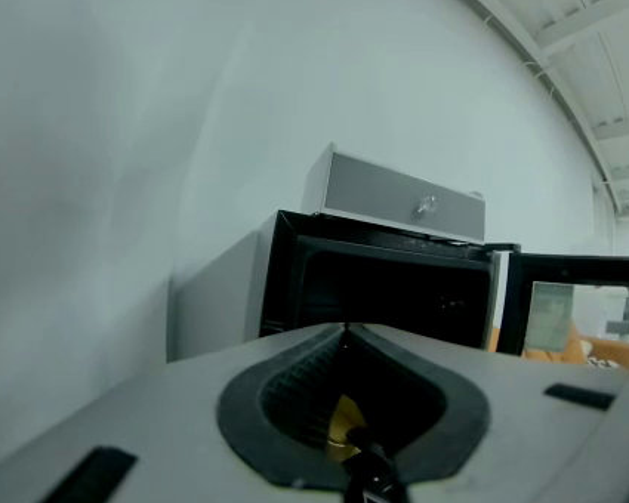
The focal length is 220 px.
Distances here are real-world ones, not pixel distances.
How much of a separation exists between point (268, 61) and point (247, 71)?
0.217 feet

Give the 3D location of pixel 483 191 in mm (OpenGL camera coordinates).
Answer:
(700, 228, -751)

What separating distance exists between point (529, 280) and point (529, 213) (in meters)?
1.09

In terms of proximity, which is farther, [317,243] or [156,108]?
[156,108]

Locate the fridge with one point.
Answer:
(369, 283)

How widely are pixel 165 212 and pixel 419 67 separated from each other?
930 mm

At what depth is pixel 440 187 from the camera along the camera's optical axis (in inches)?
9.46

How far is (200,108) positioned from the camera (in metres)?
0.40

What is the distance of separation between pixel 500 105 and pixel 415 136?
73.0cm

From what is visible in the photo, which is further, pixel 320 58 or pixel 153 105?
pixel 320 58

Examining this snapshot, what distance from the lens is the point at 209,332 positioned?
1.671ft

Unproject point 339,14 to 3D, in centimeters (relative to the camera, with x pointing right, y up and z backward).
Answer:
(6.1, 76.6, -47.6)

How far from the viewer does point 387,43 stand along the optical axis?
54.1 centimetres

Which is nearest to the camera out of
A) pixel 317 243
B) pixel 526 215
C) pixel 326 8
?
pixel 317 243

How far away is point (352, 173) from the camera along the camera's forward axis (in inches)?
8.27

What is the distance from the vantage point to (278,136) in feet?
1.63

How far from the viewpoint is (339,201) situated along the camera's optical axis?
211mm

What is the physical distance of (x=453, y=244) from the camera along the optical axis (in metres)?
0.27
